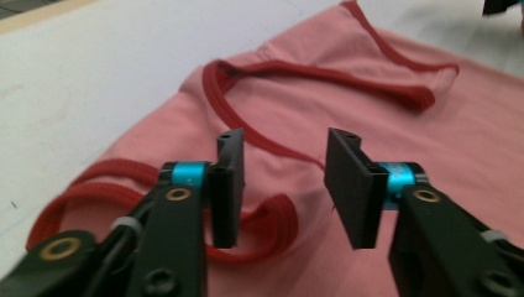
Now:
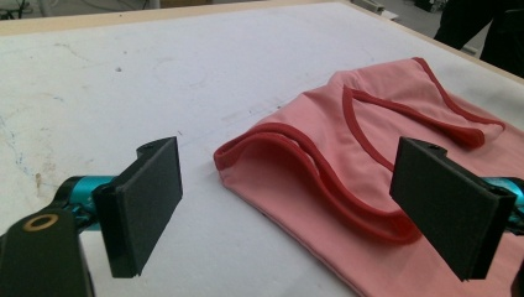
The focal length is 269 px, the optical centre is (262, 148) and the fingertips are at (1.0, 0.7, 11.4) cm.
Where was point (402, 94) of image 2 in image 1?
[328, 55]
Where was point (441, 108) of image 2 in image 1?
[380, 62]
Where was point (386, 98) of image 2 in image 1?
[309, 63]
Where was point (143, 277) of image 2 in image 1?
out of view
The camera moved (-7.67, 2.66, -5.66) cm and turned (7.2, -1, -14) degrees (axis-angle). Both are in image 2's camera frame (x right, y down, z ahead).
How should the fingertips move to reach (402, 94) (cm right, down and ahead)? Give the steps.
Same point in image 1: (328, 55)
Lens distortion: small
Corrected for the turn = (328, 55) rotated by (-7.2, 1, 14) degrees = (347, 109)
Disparity in x = 347 - 402 = -55 px
Pixels from centre = 347 - 262 = 85 px
Depth = (focal length × move right - pixels from centre × move ahead) / disparity = (269 × (-7.67) - 85 × (-5.66)) / (-55) = (-2063.23 - (-481.1)) / (-55) = -1582.13 / (-55) = 28.8 cm
Right of the camera ≈ 15.2 cm
Down from the camera ≈ -5.8 cm
Offset = (right, down, depth) - fingertips = (15.2, -5.8, 28.8) - (1.0, 0.7, 11.4) = (14.2, -6.5, 17.4) cm
Is that point where the fingertips would close? no
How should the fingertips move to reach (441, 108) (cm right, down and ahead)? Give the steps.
Same point in image 1: (380, 62)
Lens distortion: small
Corrected for the turn = (380, 62) rotated by (-7.2, 1, 14) degrees = (396, 128)
Disparity in x = 396 - 441 = -45 px
Pixels from centre = 396 - 262 = 134 px
Depth = (focal length × move right - pixels from centre × move ahead) / disparity = (269 × (-7.67) - 134 × (-5.66)) / (-45) = (-2063.23 - (-758.44)) / (-45) = -1304.79 / (-45) = 29.0 cm
Right of the camera ≈ 19.6 cm
Down from the camera ≈ -4.4 cm
Offset = (right, down, depth) - fingertips = (19.6, -4.4, 29.0) - (1.0, 0.7, 11.4) = (18.6, -5.1, 17.6) cm
Is that point where the fingertips would close? no
